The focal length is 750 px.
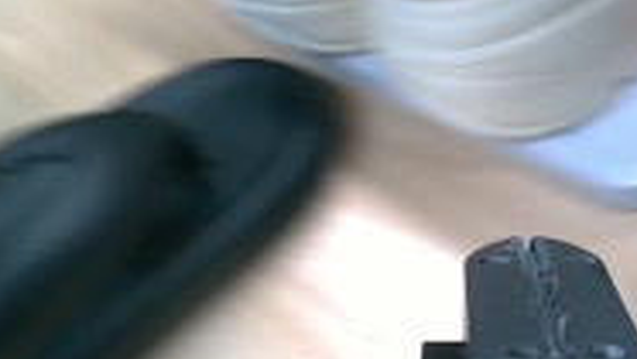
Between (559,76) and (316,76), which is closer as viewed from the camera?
(559,76)

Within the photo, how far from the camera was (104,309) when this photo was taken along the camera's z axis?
24.9 cm

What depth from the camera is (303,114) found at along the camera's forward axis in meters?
0.281

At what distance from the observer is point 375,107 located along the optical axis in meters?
0.292

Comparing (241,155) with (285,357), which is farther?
(241,155)

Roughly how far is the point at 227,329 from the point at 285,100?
0.289 ft

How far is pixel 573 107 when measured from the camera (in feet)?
0.732

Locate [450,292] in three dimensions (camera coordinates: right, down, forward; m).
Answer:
(0.041, 0.035, 0.226)

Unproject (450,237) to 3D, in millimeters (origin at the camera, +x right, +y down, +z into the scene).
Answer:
(43, 19, 239)

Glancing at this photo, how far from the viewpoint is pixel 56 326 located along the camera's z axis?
0.248 metres

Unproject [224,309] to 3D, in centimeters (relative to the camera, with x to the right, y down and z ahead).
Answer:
(-3.1, 4.5, 26.0)

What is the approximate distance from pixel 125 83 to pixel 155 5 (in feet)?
0.183

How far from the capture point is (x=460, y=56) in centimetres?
21.5

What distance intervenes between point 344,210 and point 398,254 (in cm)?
3.1

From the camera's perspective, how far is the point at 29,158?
271 mm

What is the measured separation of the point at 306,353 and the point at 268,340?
0.052 ft

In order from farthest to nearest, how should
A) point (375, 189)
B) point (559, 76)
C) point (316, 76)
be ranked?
point (316, 76) → point (375, 189) → point (559, 76)

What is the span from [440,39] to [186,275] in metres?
0.111

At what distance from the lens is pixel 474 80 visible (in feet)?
0.717

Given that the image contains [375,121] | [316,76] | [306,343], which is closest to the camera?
[306,343]

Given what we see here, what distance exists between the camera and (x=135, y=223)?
0.247 m

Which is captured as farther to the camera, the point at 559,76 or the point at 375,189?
the point at 375,189

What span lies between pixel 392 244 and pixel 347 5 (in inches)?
3.55
